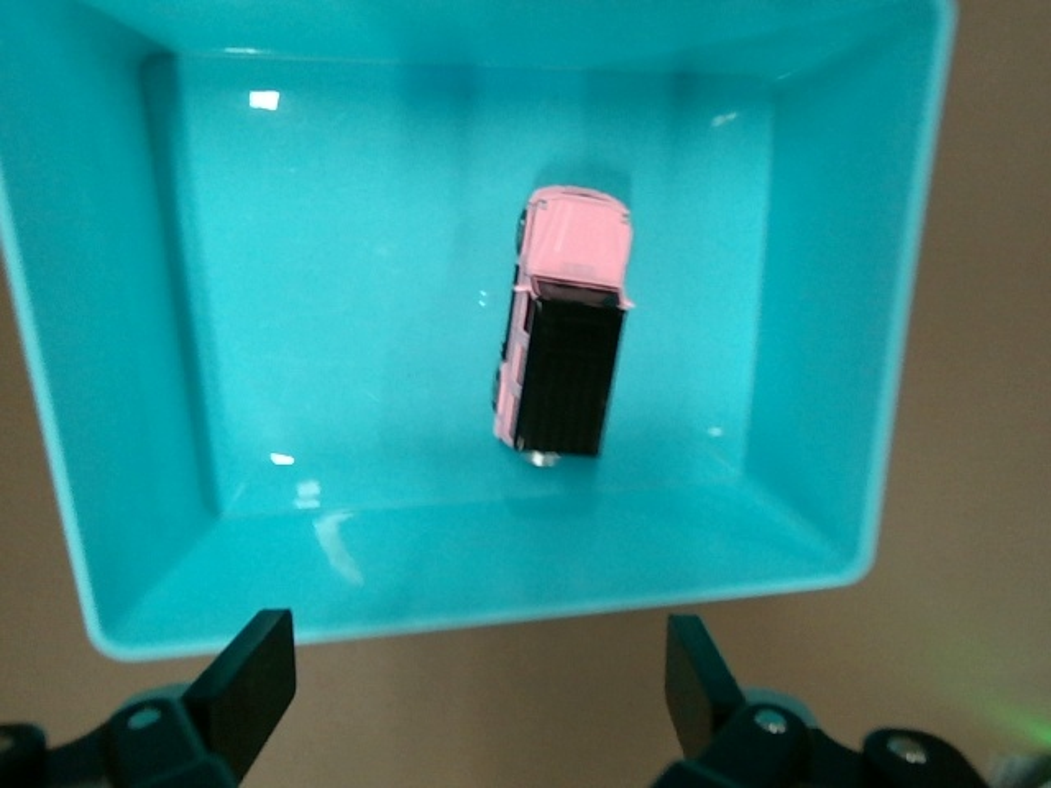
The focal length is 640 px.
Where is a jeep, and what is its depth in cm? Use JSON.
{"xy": [562, 345], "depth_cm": 26.8}
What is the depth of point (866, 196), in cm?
26.2
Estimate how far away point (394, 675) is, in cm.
35.0
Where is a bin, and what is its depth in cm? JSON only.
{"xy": [493, 593], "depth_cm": 27.2}
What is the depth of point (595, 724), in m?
0.38
